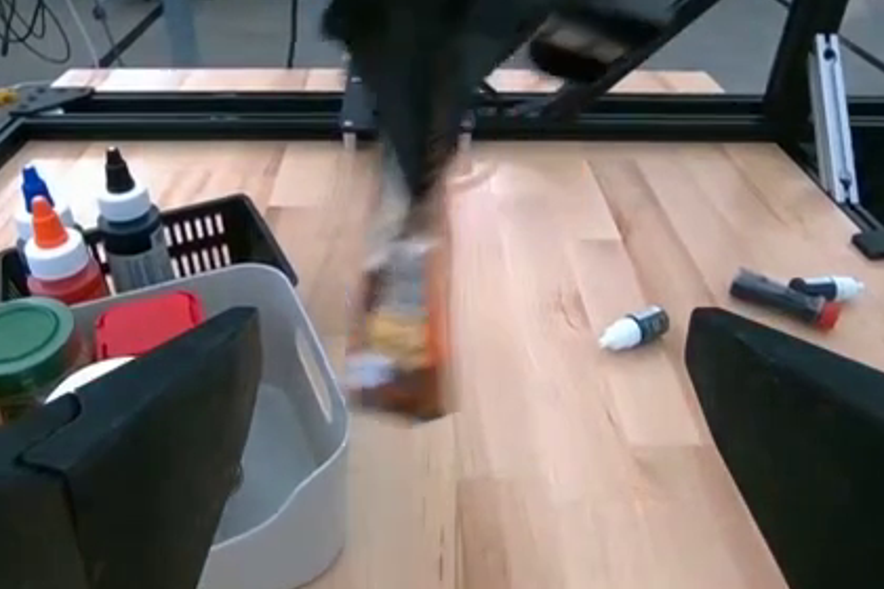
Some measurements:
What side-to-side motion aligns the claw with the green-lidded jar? Left 160 mm.
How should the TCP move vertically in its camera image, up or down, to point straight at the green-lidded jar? Down.
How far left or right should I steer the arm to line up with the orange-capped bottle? Left 186 mm.
